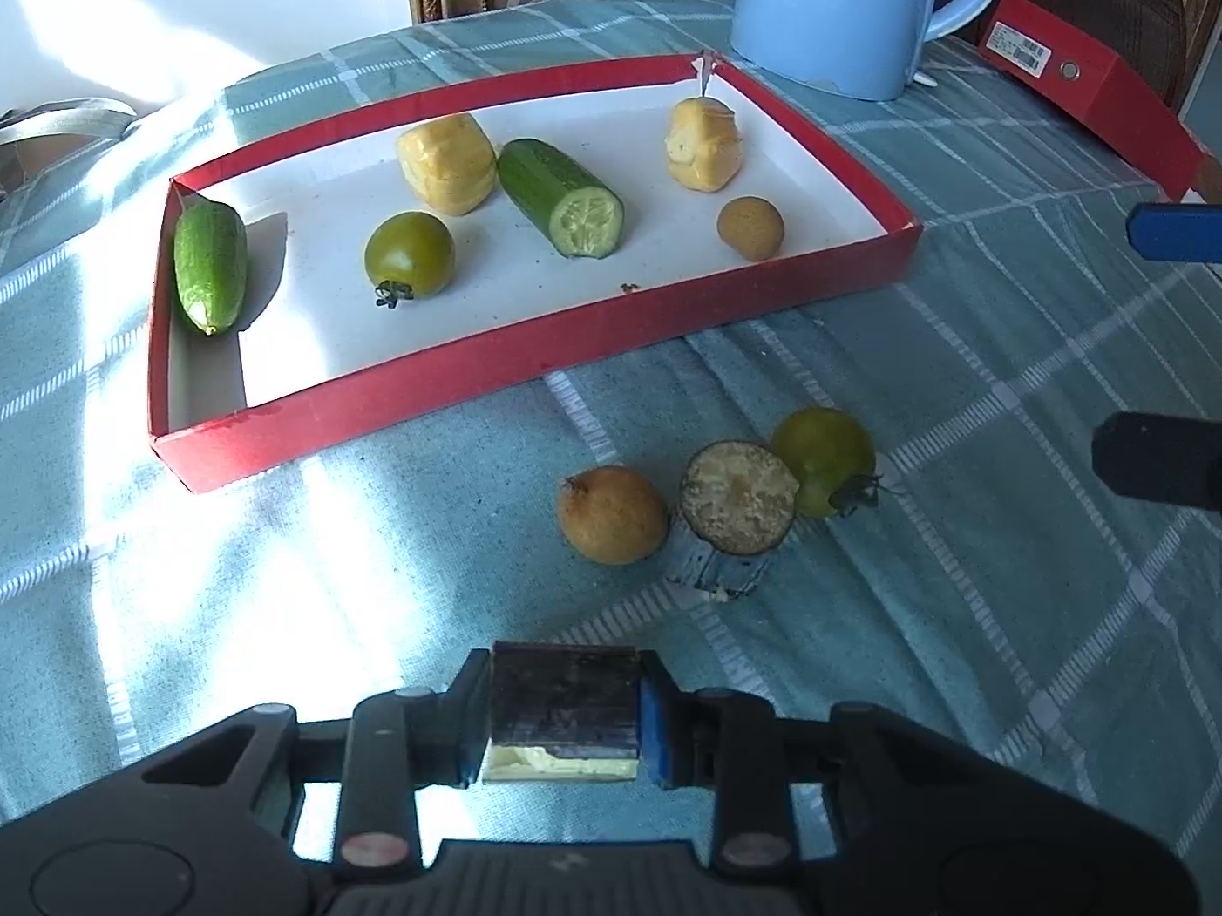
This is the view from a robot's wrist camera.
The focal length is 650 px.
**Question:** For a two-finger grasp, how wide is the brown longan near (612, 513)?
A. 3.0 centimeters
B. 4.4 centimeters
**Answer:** A

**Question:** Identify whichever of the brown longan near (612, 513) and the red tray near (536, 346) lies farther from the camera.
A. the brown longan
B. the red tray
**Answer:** B

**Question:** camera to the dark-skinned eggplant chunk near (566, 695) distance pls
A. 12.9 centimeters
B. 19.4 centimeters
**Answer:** A

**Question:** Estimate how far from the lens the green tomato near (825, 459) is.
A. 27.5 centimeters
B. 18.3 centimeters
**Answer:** B

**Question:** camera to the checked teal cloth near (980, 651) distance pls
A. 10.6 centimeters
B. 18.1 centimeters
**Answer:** B

